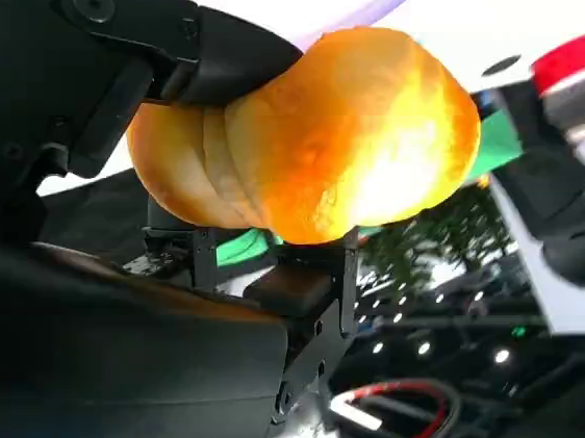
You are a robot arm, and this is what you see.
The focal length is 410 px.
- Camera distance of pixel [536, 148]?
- Depth: 50.6 inches.
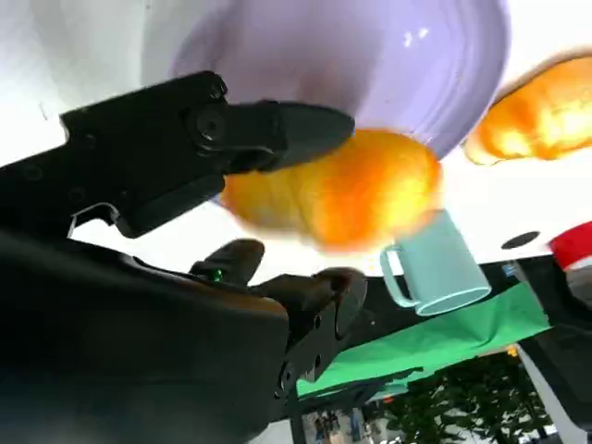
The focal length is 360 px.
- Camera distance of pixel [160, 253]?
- Depth: 13.8 inches.
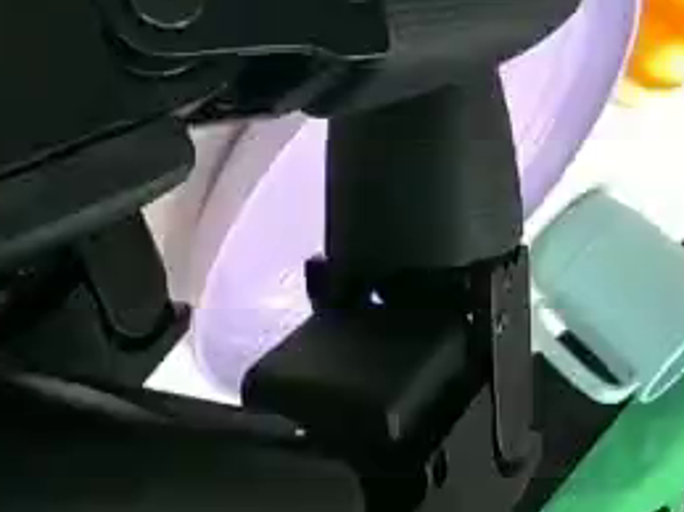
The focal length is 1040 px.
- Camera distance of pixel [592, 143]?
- Depth: 19.9 inches.
